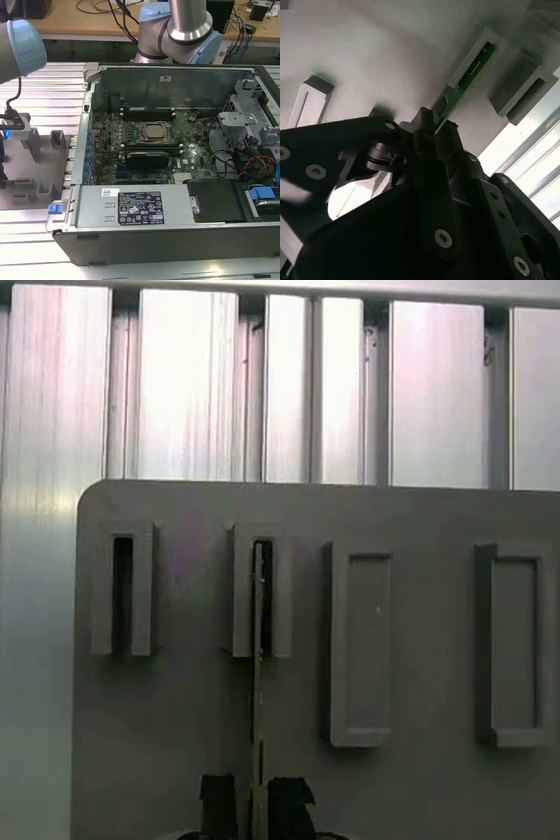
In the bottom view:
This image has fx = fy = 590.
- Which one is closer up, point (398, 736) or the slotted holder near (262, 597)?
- The slotted holder near (262, 597)
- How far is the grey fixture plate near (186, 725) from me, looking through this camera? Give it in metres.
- 0.169 metres
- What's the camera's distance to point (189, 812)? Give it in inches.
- 6.6 inches
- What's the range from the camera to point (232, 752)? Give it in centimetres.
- 17.1 centimetres
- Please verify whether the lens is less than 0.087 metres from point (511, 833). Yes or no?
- No
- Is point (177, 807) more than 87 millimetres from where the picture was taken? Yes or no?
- Yes
